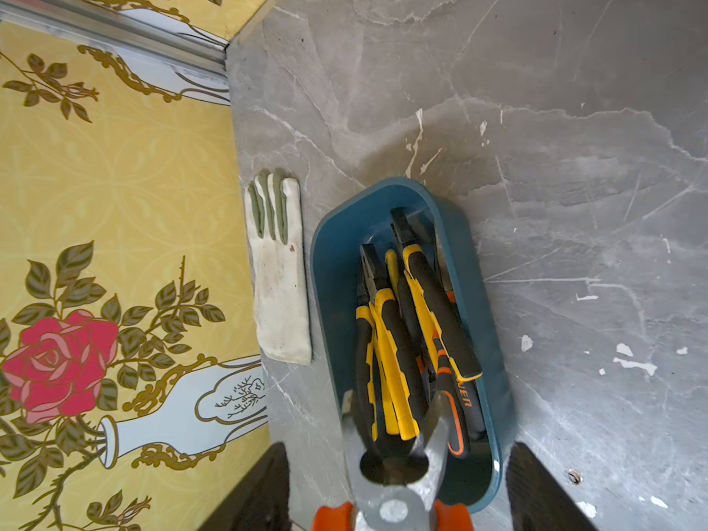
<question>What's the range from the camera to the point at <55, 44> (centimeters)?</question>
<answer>~51.3 cm</answer>
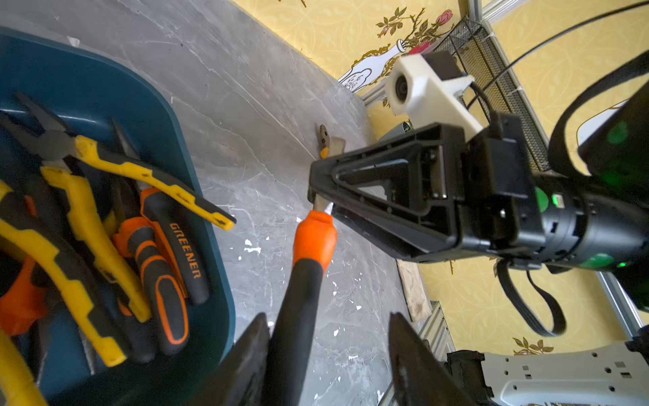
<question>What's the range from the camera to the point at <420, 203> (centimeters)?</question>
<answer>~13.8 cm</answer>
